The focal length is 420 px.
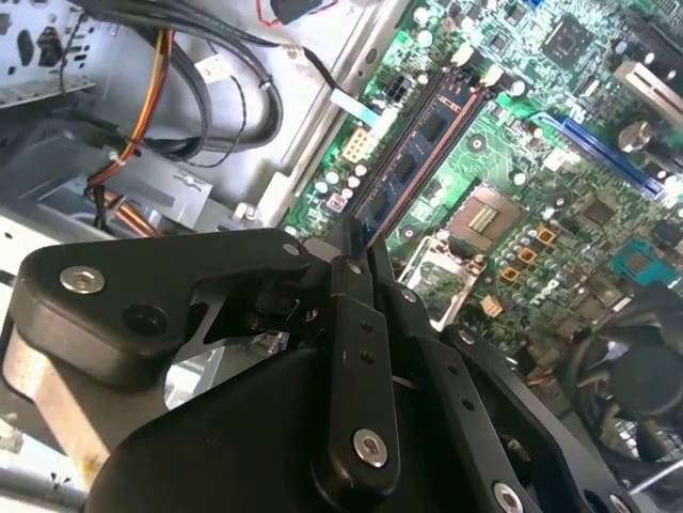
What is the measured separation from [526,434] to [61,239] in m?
0.15

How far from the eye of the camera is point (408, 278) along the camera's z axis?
12.01 inches

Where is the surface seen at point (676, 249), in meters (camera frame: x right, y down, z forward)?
(0.227, -0.004, 0.282)

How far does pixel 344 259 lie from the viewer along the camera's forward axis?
0.411ft

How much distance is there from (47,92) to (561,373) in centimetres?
35.5

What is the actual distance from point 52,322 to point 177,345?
1.8 cm

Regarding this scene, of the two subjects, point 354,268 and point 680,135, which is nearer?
point 354,268

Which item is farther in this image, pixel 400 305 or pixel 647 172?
pixel 647 172

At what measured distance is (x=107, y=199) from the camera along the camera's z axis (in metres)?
0.25

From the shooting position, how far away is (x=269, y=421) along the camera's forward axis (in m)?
0.07

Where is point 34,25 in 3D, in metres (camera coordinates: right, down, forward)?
(-0.144, -0.108, 0.197)

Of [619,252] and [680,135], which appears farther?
[619,252]

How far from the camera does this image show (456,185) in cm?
28.5

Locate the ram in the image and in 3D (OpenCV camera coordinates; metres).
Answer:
(418, 142), at (0.049, -0.071, 0.264)

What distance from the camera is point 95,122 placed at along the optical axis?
0.765ft

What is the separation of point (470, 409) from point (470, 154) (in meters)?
0.22

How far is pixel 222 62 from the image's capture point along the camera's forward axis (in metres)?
0.25

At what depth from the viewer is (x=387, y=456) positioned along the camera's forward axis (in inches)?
2.46
